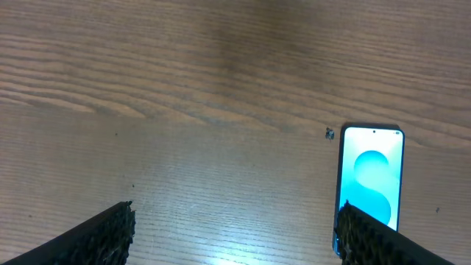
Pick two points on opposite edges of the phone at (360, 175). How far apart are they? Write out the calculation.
True size ≈ 7.6 cm
Opposite edges: (338, 174), (401, 178)
Size in pixels = sqrt((401 - 338)^2 + (178 - 174)^2) = 63 px
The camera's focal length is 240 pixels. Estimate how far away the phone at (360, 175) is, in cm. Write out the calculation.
Distance = focal length * true size / size in pixels = 240 * 7.6 / 63 = 29.0 cm
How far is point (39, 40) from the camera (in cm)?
28.1
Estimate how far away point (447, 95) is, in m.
0.295
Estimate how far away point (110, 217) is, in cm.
8.0
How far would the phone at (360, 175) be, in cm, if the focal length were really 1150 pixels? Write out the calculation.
Distance = focal length * true size / size in pixels = 1150 * 7.6 / 63 = 138.7 cm
